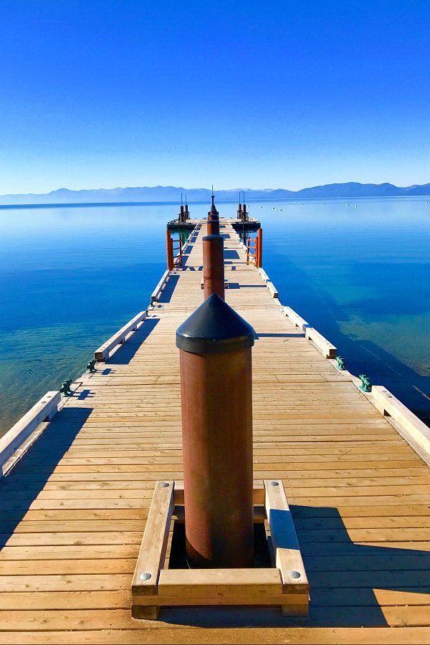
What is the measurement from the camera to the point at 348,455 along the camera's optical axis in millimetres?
5250

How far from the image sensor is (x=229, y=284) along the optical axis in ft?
57.9

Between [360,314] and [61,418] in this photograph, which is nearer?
[61,418]

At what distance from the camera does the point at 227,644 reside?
2.83 metres

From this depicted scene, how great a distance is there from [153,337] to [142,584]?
8.14m

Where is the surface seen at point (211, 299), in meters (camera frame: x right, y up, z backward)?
(-0.02, 0.16, -3.03)

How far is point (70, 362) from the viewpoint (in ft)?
60.3

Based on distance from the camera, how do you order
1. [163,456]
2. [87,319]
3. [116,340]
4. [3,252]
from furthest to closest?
[3,252], [87,319], [116,340], [163,456]

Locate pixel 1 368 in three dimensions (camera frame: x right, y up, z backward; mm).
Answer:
(-9032, -1928, -17984)

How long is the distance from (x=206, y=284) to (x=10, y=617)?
7410 millimetres

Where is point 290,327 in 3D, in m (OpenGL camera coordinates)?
(2.08, -0.13, -11.67)

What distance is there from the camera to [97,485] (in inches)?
186

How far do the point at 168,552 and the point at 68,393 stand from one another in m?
4.16

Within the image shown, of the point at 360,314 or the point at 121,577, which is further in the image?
the point at 360,314

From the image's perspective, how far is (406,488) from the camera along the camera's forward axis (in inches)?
179

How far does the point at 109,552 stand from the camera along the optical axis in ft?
12.2

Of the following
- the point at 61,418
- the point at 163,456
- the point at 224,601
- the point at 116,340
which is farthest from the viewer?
the point at 116,340

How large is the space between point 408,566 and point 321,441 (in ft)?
7.11

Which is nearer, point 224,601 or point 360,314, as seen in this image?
point 224,601

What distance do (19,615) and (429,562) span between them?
327cm

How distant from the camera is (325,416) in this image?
632 cm

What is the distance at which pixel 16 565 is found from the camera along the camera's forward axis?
3.60 m

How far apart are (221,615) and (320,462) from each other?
8.04 feet
